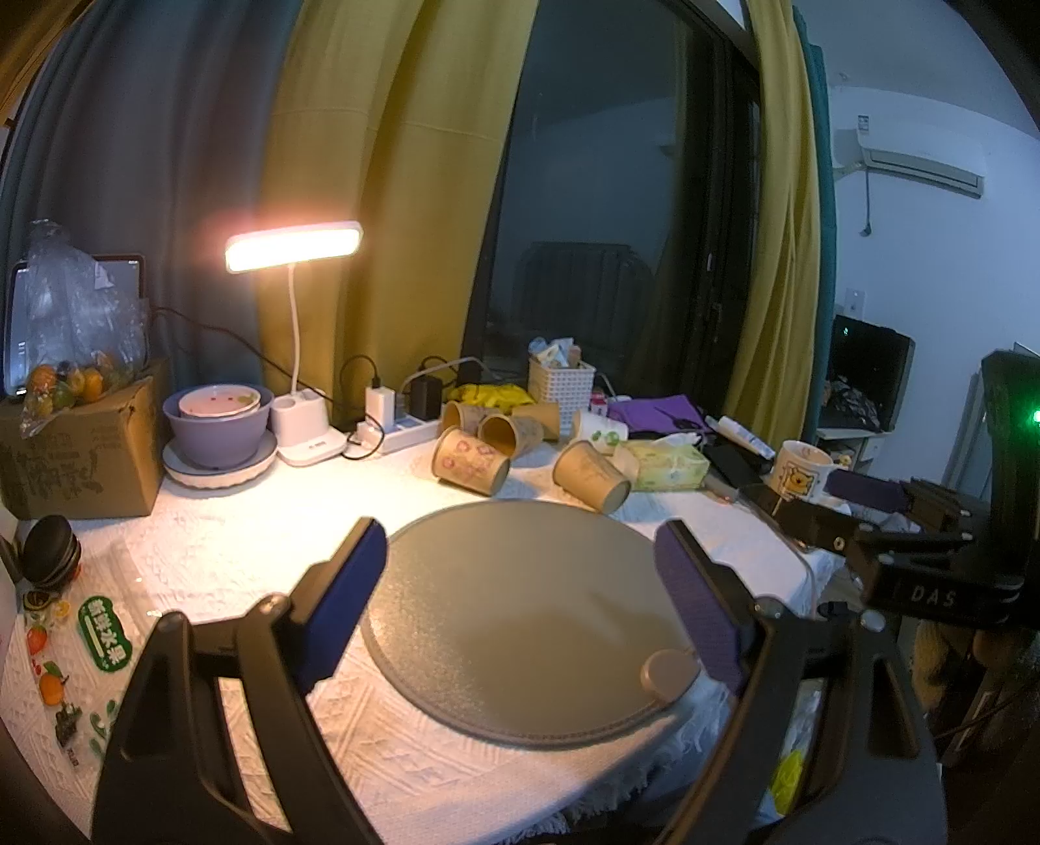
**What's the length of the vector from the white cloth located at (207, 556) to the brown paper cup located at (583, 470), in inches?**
It comes to 17.1 in.

